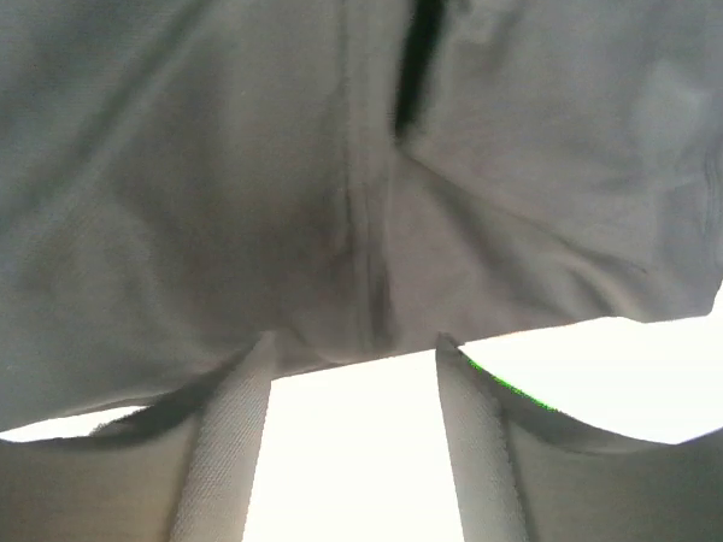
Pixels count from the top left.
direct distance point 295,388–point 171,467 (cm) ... 14.6
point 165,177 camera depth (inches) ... 6.3
